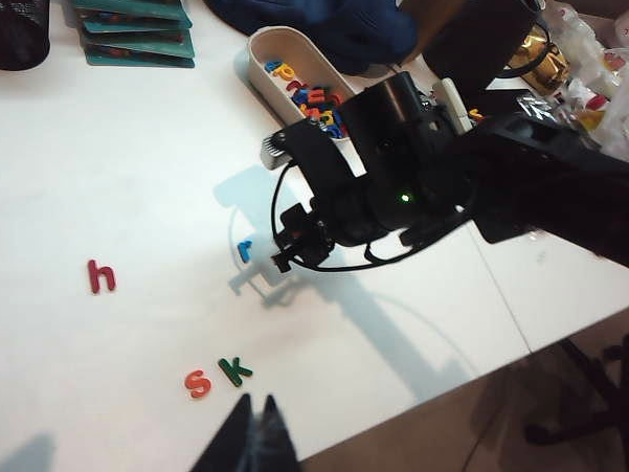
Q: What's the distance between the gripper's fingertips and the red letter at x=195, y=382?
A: 372 mm
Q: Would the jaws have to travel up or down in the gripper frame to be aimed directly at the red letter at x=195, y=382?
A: down
